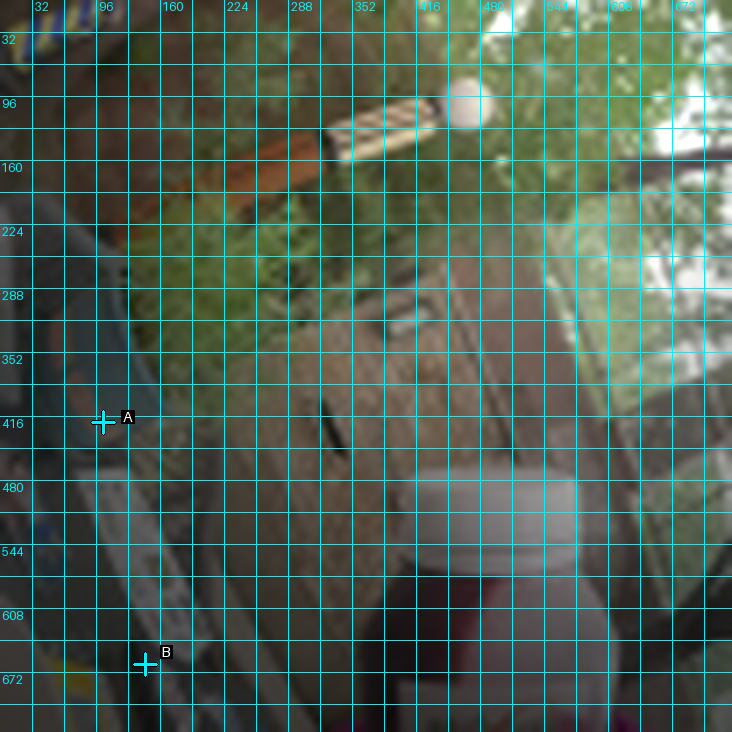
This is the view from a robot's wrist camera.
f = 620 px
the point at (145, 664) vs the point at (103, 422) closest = the point at (145, 664)
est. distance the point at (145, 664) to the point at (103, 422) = 200 mm
